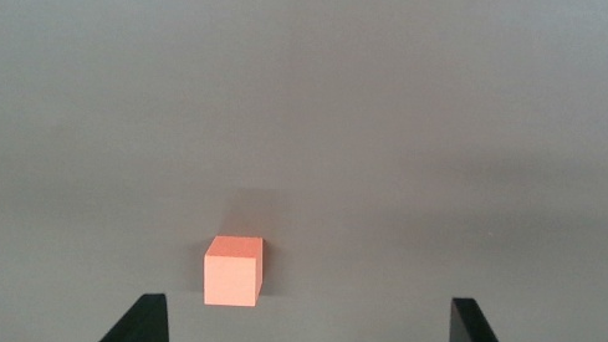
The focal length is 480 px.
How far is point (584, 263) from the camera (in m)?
0.633
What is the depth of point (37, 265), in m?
0.612
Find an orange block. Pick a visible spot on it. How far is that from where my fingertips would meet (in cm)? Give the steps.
Where the fingertips would meet: pixel (313, 306), depth ~ 16.4 cm
Orange block: pixel (233, 259), depth ~ 56.0 cm
Forward = object depth - fingertip depth = 56.0 - 16.4 = 39.6 cm
Right of the fingertips ~ -12.0 cm
Down from the fingertips ~ 8.9 cm
Total distance = sqrt(forward**2 + right**2 + down**2) = sqrt(39.6**2 + (-12.0)**2 + 8.9**2) = 42.3 cm
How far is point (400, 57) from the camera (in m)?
0.573
